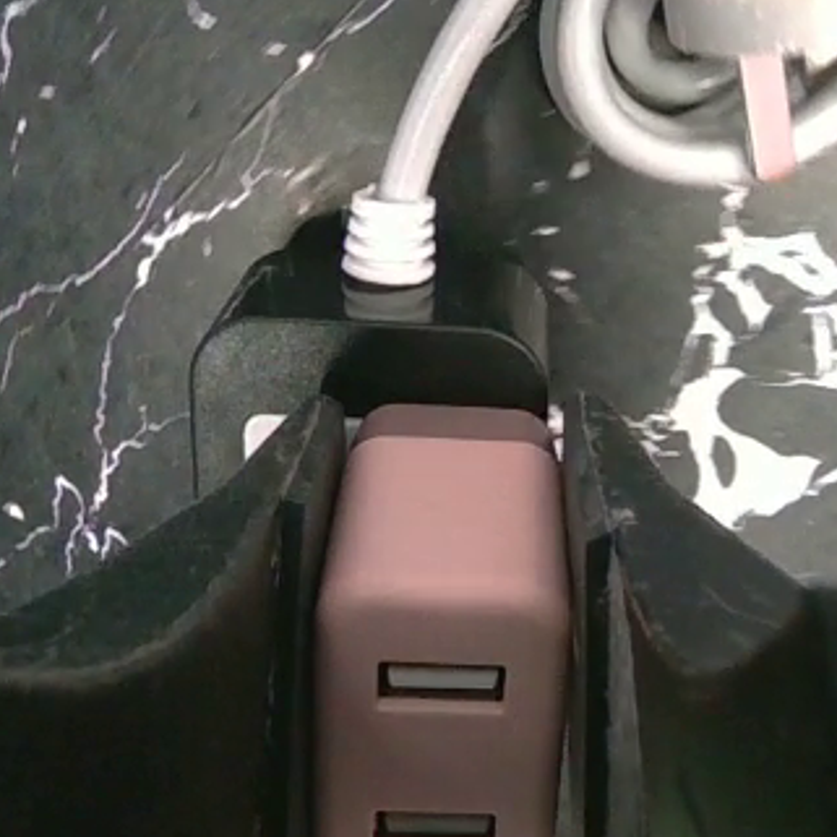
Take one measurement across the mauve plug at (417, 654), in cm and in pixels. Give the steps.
Physical span ≈ 2.5 cm
Endpoints: (316, 653), (566, 656)
Apparent span = √((566 - 316)² + (656 - 653)²) = 250 px
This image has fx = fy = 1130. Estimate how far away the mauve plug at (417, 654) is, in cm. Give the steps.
Depth = focal length × physical span / apparent span = 1130 × 2.5 / 250 = 11.3 cm
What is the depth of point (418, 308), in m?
0.156
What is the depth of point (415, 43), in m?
0.182
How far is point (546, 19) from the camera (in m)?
0.169
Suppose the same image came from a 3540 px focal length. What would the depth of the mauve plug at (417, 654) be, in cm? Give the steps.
Depth = focal length × physical span / apparent span = 3540 × 2.5 / 250 = 35.4 cm
